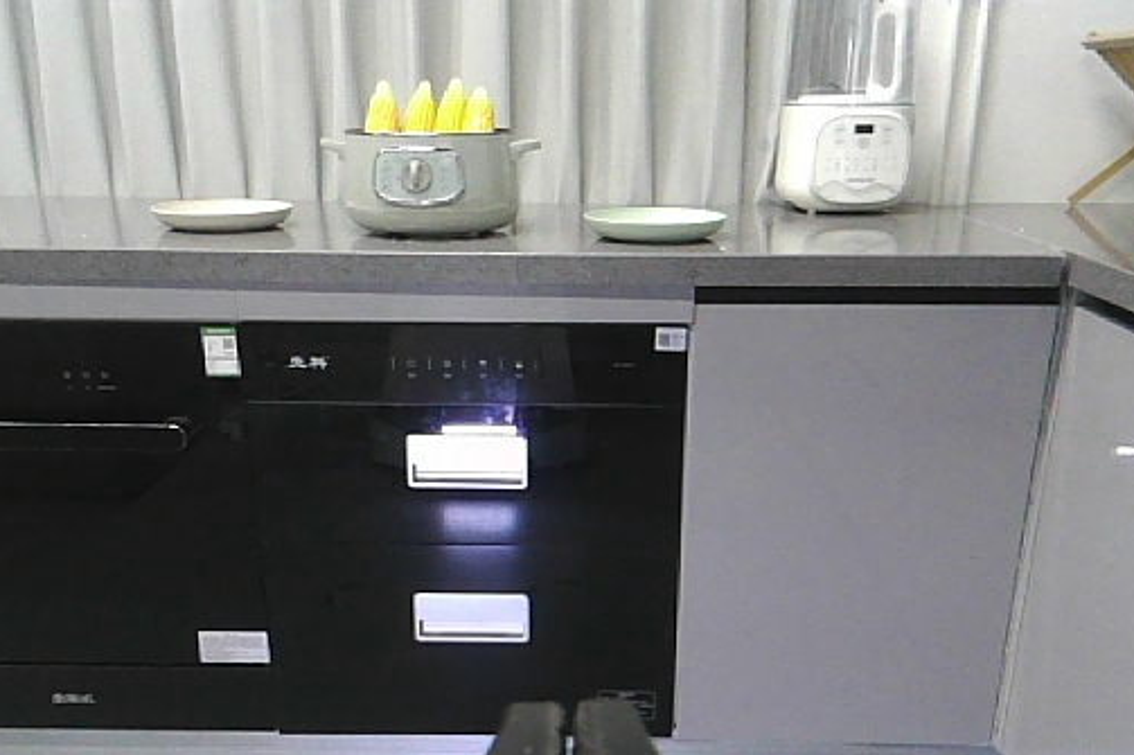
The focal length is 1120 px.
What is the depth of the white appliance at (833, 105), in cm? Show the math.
True size ≈ 19.3 cm
Edges: (785, 105), (911, 105)
Apparent size = 911 - 785 = 126 px
Distance = focal length · true size / apparent size = 1120 · 19.3 / 126 = 171.6 cm
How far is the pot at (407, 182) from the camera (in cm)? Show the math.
True size ≈ 23.6 cm
Edges: (340, 181), (514, 184)
Apparent size = √((514 - 340)² + (184 - 181)²) = 174 px
Distance = focal length · true size / apparent size = 1120 · 23.6 / 174 = 151.9 cm
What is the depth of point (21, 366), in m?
1.489
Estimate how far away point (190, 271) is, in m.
1.431
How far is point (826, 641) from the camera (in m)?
1.608
